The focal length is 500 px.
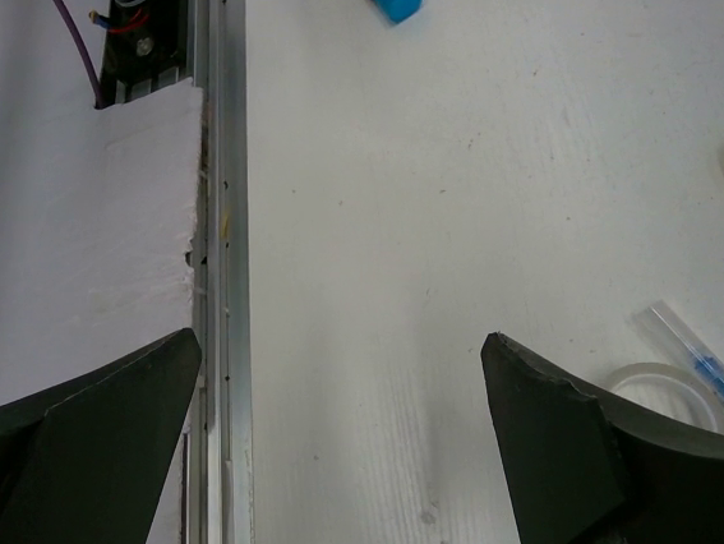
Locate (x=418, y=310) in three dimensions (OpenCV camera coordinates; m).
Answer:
(0.031, 0.022, 0.278)

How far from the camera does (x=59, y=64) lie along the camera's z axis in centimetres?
51.6

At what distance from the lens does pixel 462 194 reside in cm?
29.1

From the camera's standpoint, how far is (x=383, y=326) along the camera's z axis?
28.3 cm

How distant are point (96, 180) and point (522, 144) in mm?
346

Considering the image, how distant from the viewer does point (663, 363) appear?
22.0 centimetres

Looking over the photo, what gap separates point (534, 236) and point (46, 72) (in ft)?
1.728

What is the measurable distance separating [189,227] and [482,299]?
215 mm

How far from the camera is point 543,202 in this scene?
0.890ft

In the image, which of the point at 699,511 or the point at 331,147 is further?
the point at 331,147

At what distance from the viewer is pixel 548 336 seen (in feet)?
0.813

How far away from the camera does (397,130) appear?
1.059ft

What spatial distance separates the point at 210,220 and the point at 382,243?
142 mm

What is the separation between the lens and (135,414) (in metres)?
0.109

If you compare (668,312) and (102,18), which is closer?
(668,312)

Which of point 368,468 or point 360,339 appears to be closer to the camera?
point 368,468

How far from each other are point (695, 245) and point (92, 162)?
0.449 metres

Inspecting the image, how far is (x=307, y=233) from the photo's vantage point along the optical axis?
32.4 centimetres

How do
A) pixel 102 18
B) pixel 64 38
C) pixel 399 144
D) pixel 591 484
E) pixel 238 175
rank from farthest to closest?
pixel 64 38 → pixel 102 18 → pixel 238 175 → pixel 399 144 → pixel 591 484

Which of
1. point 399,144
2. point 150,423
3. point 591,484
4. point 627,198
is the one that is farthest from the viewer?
point 399,144

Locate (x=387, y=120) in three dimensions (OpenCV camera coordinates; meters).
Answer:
(0.017, -0.098, 0.328)

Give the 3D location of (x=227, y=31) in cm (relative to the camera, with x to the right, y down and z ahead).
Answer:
(-11.7, -21.0, 44.2)

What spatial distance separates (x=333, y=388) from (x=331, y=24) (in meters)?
0.267
